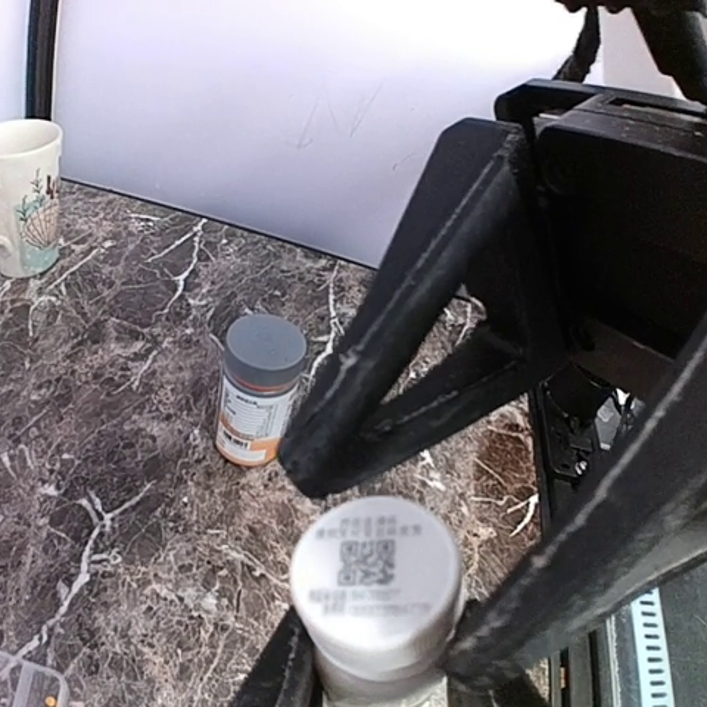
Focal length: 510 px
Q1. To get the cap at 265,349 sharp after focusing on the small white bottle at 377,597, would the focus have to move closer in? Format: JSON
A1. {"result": "no"}

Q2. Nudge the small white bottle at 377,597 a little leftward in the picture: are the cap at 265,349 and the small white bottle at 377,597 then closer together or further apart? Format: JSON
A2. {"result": "closer together"}

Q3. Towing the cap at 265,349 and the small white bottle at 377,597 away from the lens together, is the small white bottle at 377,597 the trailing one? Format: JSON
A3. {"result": "yes"}

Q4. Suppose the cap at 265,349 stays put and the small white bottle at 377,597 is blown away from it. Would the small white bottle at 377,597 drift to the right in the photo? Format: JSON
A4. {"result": "yes"}

